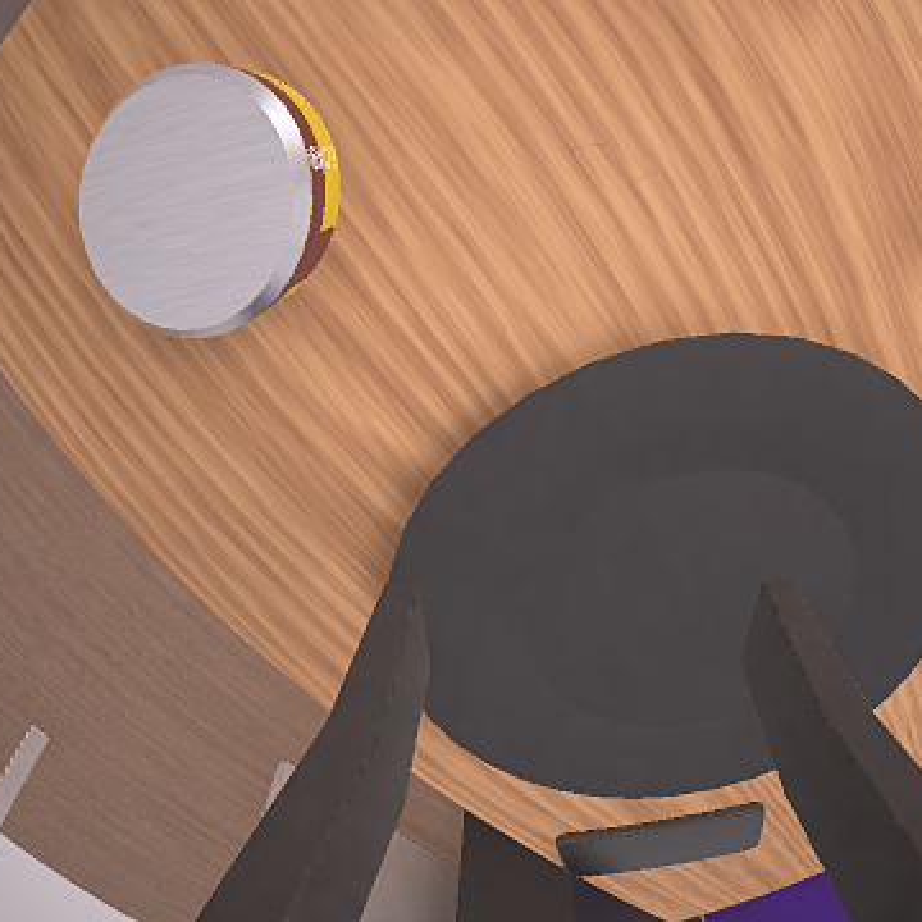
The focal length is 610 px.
<question>To point the jaws dead-on at the phone at pixel <662, 841>, how much should they move horizontally and vertically in the gripper's own frame?</question>
<answer>Right by 7.6cm and down by 31.7cm.</answer>
<question>Would the gripper have to move left or right to meet the plate at pixel <667, 551>?</question>
<answer>Right.</answer>
<question>How should the jaws travel relative to themselves to get to the can at pixel <206, 198>?</question>
<answer>Left by 10.2cm, up by 7.3cm and forward by 8.4cm.</answer>
<question>For the spot at pixel <549, 29>, give the up-or-down offset from the gripper's boresight in the wrist image.</question>
<answer>Up by 12.0cm.</answer>
<question>displacement to the spot at pixel <165, 313>, fingertip origin, gripper axes</question>
<answer>Left by 12.3cm, up by 4.0cm and forward by 8.5cm.</answer>
<question>What would it take, sideways and vertically, for the arm to point at the spot at pixel <321, 336>?</question>
<answer>Left by 8.4cm and up by 2.0cm.</answer>
